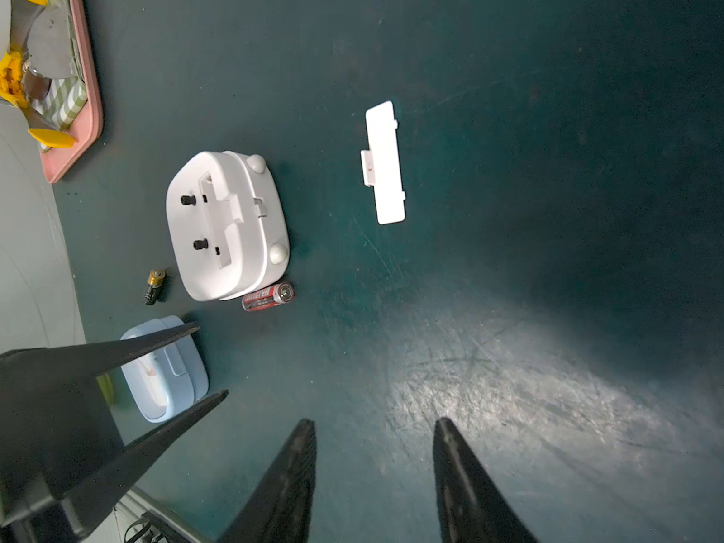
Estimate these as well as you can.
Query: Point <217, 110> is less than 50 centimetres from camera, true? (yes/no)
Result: Yes
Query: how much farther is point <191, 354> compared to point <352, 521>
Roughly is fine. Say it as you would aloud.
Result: Nine centimetres
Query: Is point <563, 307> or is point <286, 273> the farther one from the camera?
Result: Point <286, 273>
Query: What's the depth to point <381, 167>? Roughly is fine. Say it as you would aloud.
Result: Seventeen centimetres
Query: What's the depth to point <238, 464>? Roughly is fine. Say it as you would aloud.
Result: Thirty centimetres
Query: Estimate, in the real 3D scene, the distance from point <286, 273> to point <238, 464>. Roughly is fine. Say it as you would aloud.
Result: Twenty centimetres
